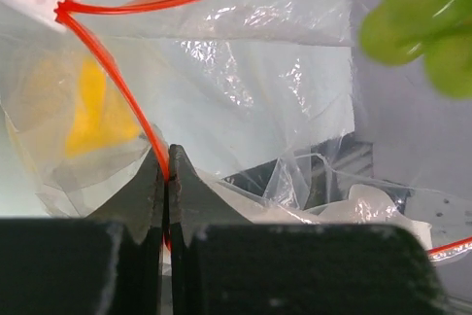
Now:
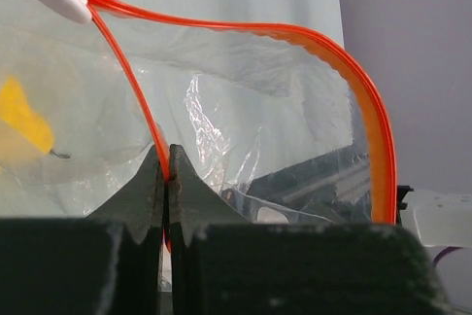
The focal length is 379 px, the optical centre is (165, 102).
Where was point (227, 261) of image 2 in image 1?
on the gripper
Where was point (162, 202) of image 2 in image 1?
on the gripper
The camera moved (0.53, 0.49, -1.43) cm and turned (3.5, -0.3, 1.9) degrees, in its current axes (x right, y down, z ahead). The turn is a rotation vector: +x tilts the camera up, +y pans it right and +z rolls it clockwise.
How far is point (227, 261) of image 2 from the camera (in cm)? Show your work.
In image 1: it moves with the camera, so can't triangulate
Depth: about 3.2 cm
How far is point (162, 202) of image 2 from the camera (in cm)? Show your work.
In image 1: it moves with the camera, so can't triangulate
Depth: about 9.5 cm
